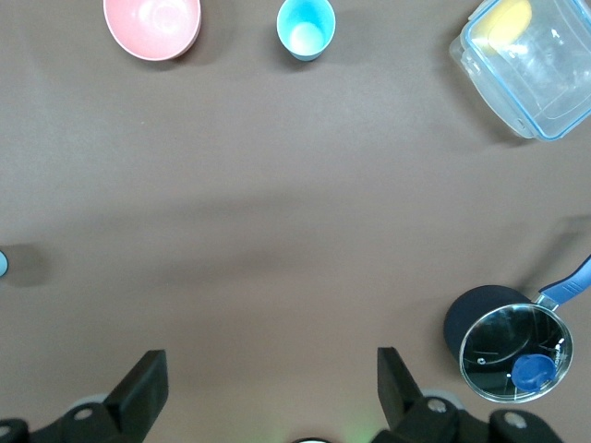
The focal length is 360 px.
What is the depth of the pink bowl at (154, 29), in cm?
49.8
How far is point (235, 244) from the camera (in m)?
0.609
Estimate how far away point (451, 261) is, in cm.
60.5
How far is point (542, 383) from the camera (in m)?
0.509
